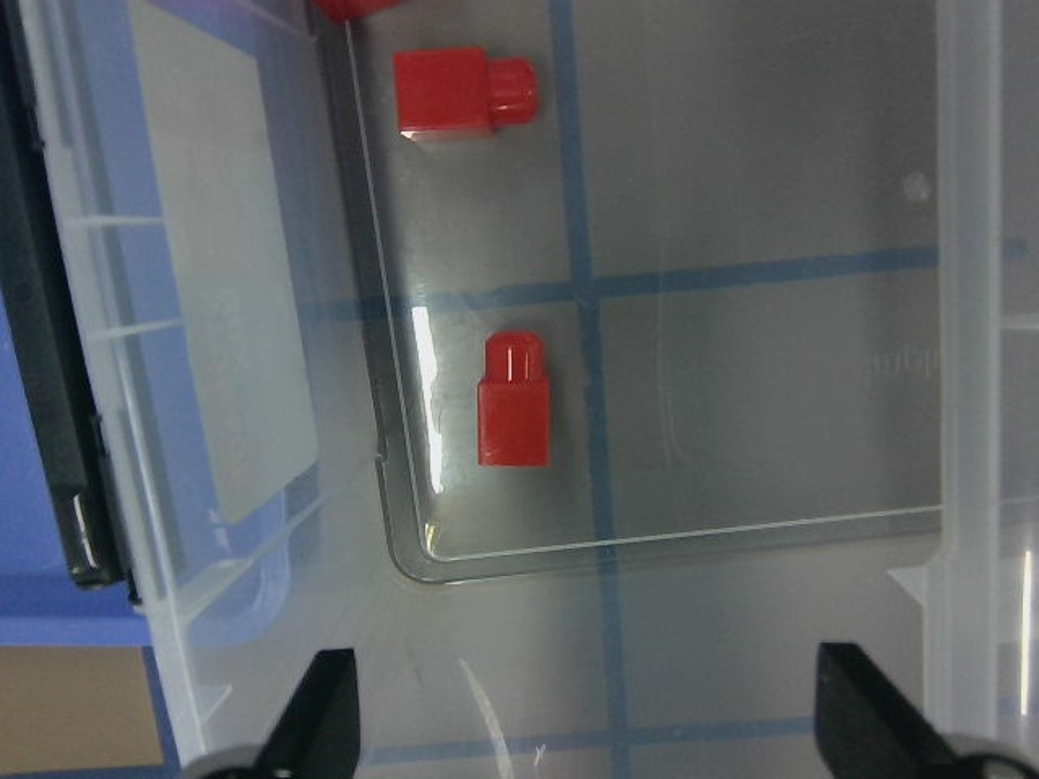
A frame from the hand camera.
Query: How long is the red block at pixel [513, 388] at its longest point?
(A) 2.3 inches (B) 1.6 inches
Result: (A) 2.3 inches
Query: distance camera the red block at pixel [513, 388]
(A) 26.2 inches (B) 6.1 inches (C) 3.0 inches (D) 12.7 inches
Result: (D) 12.7 inches
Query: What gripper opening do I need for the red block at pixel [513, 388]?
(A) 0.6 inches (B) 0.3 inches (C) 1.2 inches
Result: (C) 1.2 inches
